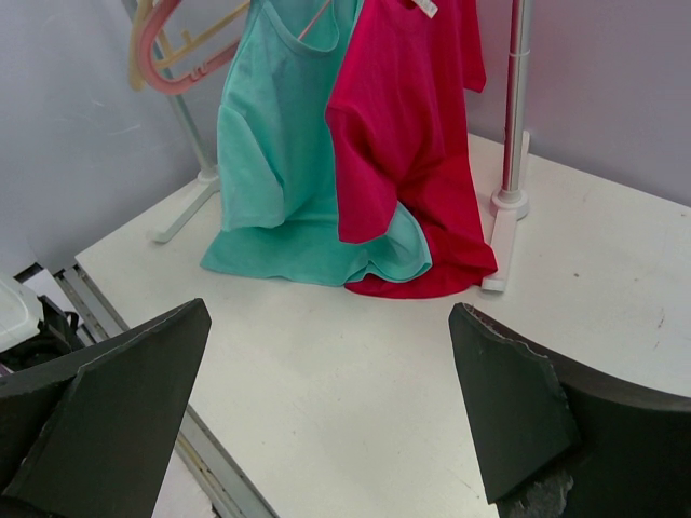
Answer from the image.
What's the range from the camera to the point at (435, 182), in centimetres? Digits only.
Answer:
69.7
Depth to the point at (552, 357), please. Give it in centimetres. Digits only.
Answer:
9.6
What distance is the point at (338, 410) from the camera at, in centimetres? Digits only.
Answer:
51.2
